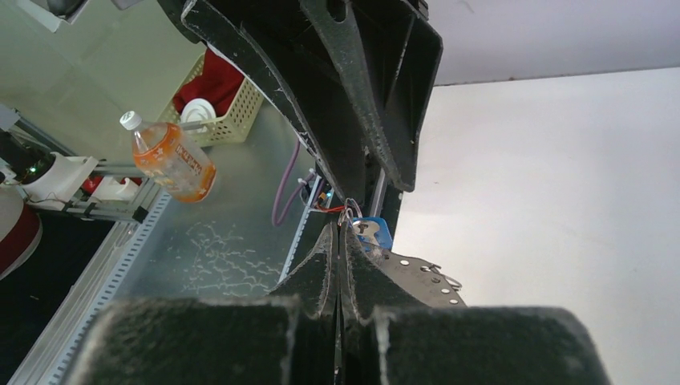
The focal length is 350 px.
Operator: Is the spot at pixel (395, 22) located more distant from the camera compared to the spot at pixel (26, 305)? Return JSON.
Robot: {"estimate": false}
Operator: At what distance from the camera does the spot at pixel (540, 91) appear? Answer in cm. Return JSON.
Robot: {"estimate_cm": 58.8}
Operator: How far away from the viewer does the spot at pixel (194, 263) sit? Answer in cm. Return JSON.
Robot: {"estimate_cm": 60.9}
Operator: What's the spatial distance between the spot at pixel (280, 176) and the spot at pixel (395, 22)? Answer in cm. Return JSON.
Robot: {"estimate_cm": 53.0}
